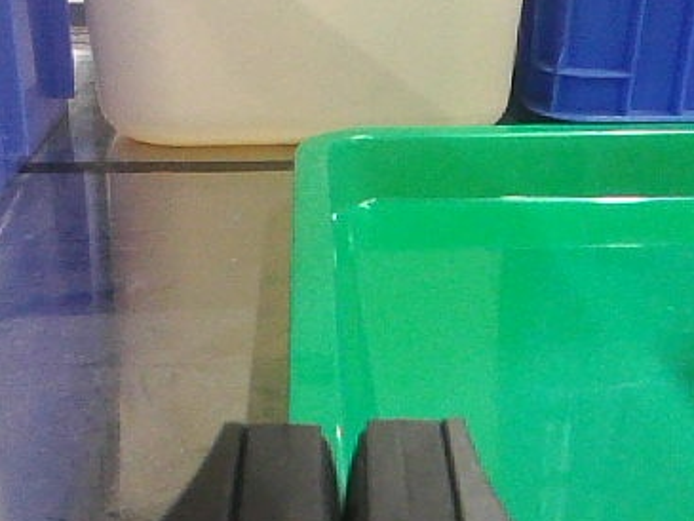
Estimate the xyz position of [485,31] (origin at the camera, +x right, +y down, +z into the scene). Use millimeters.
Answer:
(70, -116, 474)

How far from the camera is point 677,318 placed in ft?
1.07

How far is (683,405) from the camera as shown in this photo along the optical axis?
0.907 feet

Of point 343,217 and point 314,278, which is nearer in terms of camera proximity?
point 314,278

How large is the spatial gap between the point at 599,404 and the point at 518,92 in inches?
11.97

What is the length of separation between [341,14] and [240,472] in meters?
0.39

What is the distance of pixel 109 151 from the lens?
1.566ft

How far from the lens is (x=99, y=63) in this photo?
18.76 inches

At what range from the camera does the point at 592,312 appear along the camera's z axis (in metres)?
0.33

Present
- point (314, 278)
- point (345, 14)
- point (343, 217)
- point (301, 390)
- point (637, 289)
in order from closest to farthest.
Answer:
1. point (301, 390)
2. point (314, 278)
3. point (637, 289)
4. point (343, 217)
5. point (345, 14)

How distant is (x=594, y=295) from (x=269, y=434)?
256mm

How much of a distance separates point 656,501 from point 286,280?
0.521 feet

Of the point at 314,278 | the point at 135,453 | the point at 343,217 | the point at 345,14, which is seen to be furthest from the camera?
the point at 345,14

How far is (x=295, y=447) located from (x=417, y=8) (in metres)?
0.39

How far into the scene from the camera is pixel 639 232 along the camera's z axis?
1.277 feet

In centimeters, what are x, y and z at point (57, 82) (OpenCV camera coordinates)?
(-15.4, -9.5, 49.9)

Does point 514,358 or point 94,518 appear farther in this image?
point 514,358

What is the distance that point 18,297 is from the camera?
336mm

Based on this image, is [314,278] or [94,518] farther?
[314,278]

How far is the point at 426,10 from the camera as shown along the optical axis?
46.0 centimetres

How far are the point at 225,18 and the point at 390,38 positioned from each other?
82 mm

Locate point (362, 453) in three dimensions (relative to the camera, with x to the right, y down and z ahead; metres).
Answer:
(0.002, 0.021, 0.101)

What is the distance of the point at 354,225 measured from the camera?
39.4 centimetres
